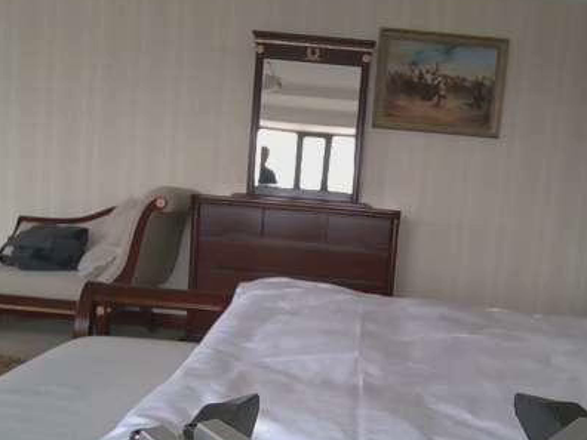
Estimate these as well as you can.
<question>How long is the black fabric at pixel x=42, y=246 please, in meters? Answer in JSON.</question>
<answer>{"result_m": 0.480}</answer>
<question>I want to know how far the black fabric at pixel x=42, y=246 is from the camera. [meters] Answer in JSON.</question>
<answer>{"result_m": 3.146}</answer>
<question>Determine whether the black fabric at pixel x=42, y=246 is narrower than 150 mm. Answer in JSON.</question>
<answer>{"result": false}</answer>
